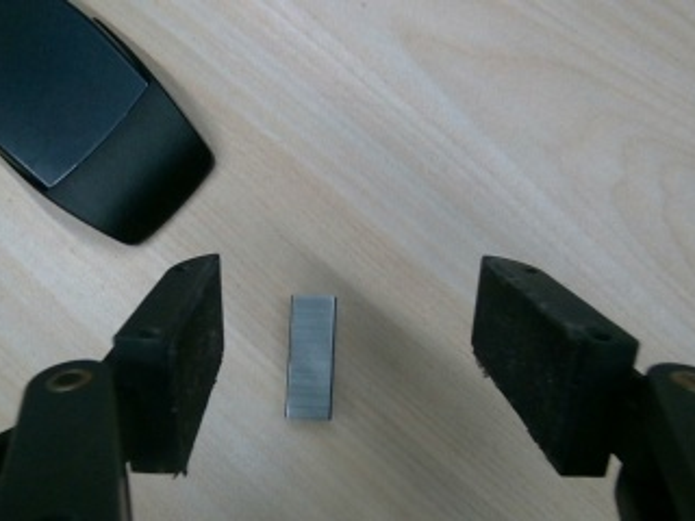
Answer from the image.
What distance separates the surface at 292,415 from the surface at 494,448?
Straight line: 6 cm.
How far off is the surface at 494,448 from whoever took this picture?
About 14 cm.
What depth would a depth sensor at the camera report for the surface at 324,209?
About 14 cm from the camera.
i need the depth for the surface at 100,287
It's roughly 14 cm from the lens.
How far from the surface at 524,224 is the surface at 100,287?
About 13 cm, straight-line.
